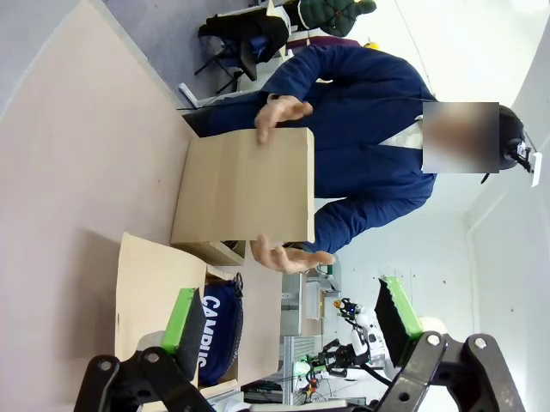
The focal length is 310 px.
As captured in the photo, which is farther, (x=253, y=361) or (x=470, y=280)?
(x=470, y=280)

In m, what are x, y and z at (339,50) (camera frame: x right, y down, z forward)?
(0.167, -0.411, 0.716)

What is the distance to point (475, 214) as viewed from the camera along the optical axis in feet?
10.170

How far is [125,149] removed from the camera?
18.56 inches

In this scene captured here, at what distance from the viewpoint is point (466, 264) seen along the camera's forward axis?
304.6 cm

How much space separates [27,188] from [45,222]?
0.051 m

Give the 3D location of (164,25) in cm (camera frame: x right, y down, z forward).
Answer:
(-72.9, -122.6, 172.1)

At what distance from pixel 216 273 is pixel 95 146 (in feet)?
1.077

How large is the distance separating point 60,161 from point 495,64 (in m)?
3.141

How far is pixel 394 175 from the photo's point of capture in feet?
2.364

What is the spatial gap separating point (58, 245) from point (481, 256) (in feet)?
11.772

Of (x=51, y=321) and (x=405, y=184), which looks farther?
(x=405, y=184)

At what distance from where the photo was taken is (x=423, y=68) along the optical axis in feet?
8.089

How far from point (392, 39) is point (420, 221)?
83.05 inches

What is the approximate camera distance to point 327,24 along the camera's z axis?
220.9 cm

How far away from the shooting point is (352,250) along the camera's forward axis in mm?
3594

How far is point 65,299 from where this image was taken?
331 millimetres

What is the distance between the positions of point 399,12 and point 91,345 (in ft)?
9.551

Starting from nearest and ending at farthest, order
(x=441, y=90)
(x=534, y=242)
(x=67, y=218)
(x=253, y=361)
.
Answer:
(x=67, y=218) → (x=253, y=361) → (x=534, y=242) → (x=441, y=90)

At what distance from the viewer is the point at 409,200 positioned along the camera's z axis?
2.511 ft

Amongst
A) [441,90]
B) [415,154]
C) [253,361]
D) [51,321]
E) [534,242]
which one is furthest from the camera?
[441,90]

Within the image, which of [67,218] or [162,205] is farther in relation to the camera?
[162,205]

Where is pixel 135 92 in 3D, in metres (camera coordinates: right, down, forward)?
(-0.250, -0.212, 0.494)
